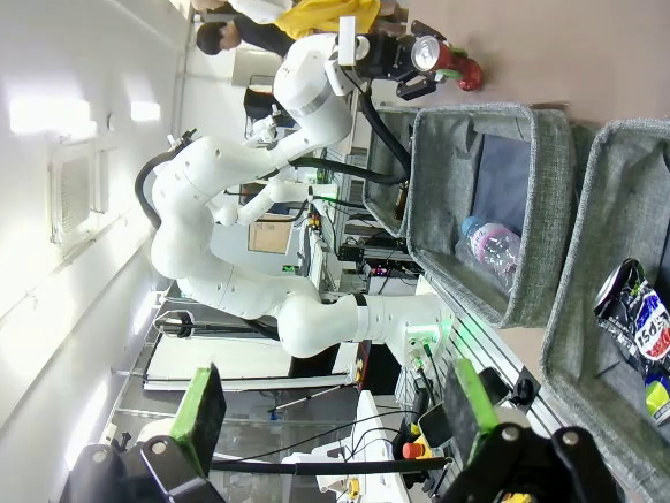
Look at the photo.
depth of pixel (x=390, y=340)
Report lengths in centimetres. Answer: Around 100.7 centimetres.
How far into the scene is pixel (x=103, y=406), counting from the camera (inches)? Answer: 121.2 inches or so.
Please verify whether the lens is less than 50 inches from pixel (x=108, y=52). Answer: Nope.
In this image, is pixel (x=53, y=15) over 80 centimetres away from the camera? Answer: Yep.
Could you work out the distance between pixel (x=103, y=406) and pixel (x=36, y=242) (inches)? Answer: Roughly 67.3 inches in a straight line.
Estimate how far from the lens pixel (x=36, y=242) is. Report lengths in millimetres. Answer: Maybe 2149 millimetres.
